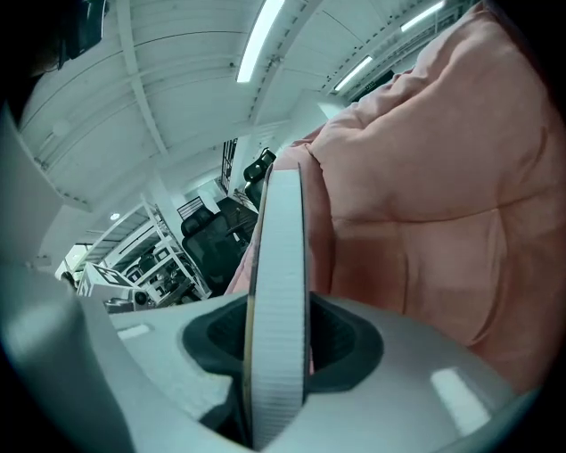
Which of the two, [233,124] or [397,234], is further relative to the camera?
[233,124]

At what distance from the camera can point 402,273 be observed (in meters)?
0.127

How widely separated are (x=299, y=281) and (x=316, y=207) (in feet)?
0.641

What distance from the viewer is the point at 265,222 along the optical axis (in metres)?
0.095

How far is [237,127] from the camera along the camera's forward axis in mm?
2696

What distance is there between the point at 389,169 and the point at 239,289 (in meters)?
0.324

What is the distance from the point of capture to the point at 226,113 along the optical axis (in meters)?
2.212

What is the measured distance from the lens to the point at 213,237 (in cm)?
116.7

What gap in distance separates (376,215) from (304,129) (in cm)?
405.8

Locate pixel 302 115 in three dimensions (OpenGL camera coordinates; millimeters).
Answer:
(517, 2946, -2971)

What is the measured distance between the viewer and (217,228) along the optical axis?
3.910ft

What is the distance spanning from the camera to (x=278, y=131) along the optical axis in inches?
152.05

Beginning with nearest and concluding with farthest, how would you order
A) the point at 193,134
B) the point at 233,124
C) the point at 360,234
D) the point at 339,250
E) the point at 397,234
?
the point at 397,234 < the point at 360,234 < the point at 339,250 < the point at 193,134 < the point at 233,124

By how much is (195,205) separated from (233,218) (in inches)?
195.95

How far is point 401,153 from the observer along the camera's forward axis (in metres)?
0.103

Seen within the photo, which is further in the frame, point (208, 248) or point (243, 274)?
point (208, 248)

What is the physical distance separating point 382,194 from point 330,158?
0.099 m

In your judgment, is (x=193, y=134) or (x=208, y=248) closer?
(x=208, y=248)

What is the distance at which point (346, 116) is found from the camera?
0.520 ft

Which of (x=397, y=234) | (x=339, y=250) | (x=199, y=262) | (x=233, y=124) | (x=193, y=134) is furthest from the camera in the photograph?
(x=233, y=124)

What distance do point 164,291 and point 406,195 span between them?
1.840 metres

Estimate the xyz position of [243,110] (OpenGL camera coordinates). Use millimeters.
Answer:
(-868, 2576, -2381)

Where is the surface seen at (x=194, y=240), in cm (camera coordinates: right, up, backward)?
(-83.9, -13.1, -114.9)
